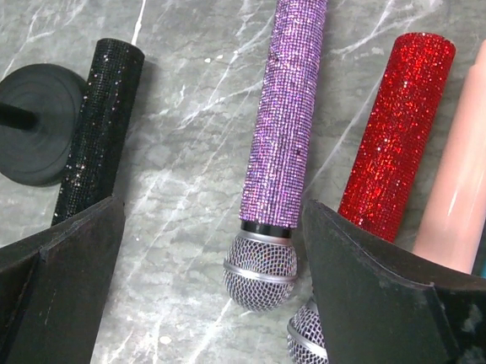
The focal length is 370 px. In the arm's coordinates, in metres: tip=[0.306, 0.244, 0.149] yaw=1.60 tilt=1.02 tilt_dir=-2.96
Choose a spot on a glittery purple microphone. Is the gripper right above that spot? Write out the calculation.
Glittery purple microphone: pixel (281, 128)
Going straight down, the gripper lands at: (253, 206)
Gap right in the picture ≈ 0.020 m
Gap up in the picture ≈ 0.051 m
Picture right, in the arm's axes = (cos(yaw), sin(yaw)) = (cos(1.60), sin(1.60)) = (-0.029, 1.000)
Picture up, in the arm's axes = (-sin(yaw), cos(yaw)) = (-1.000, -0.029)
Move = gap right · picture right + gap up · picture up = 0.020 · (-0.029, 1.000) + 0.051 · (-1.000, -0.029) = (-0.052, 0.019) m
Goal = tip + move = (0.306, 0.244) + (-0.052, 0.019) = (0.254, 0.263) m
Distance to move = √((-0.052)² + 0.019²) = 0.055 m
Lined up (within 0.02 m)? 0.055 ≥ 0.02, so no
